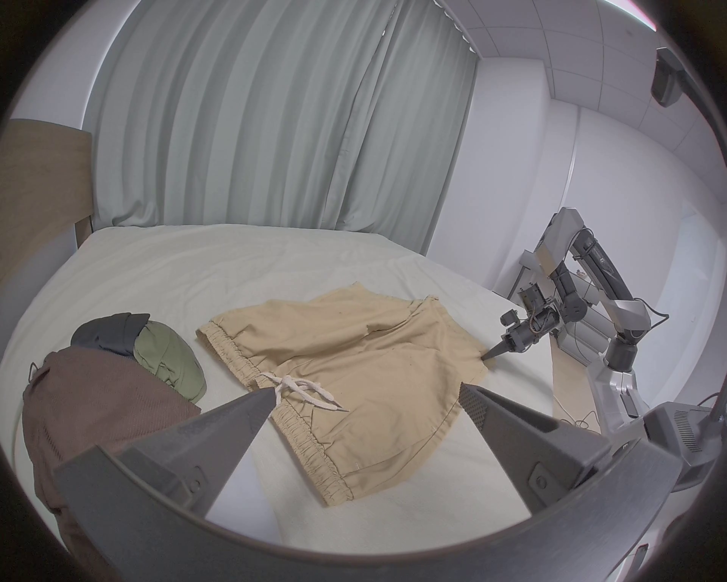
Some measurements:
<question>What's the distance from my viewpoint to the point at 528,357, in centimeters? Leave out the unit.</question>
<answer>48.2</answer>
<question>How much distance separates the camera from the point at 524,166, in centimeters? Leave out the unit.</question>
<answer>146.8</answer>
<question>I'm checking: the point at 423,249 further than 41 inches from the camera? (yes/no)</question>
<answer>yes</answer>
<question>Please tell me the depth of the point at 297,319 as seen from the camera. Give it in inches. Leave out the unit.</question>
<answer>13.4</answer>
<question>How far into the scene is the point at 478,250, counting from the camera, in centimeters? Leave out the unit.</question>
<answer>195.8</answer>
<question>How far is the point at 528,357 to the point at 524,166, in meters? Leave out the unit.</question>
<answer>2.154</answer>
